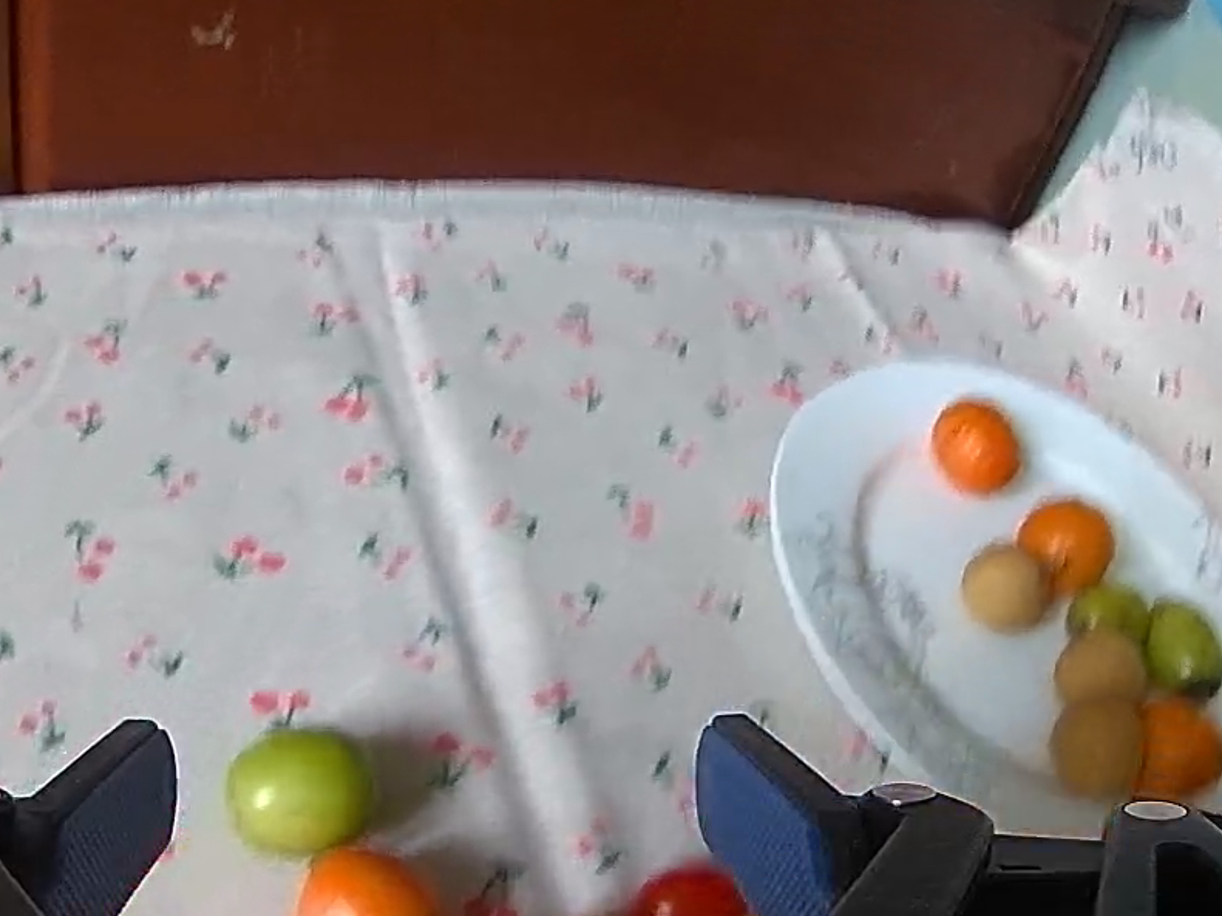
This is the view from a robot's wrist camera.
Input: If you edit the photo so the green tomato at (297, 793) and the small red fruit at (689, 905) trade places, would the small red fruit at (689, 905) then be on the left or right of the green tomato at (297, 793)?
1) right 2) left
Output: 2) left
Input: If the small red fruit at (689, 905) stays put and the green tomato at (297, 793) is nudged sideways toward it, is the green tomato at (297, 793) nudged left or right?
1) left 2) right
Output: 2) right
